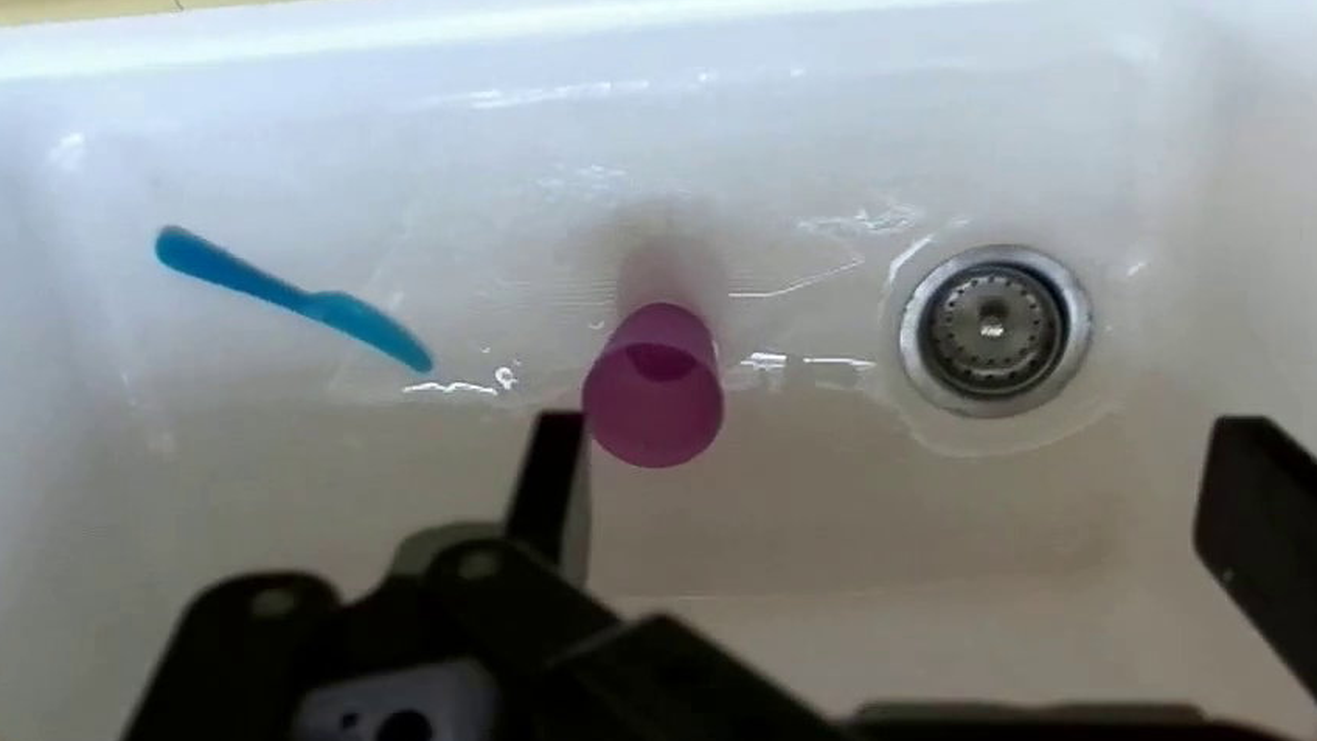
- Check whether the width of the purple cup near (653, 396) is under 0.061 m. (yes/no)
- no
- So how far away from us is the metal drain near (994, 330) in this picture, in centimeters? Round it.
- 68 cm
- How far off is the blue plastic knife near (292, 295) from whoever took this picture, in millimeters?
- 683 mm
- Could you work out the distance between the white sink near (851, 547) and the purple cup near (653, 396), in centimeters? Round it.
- 19 cm
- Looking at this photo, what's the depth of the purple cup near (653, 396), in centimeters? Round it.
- 66 cm
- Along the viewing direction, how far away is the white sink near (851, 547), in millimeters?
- 742 mm
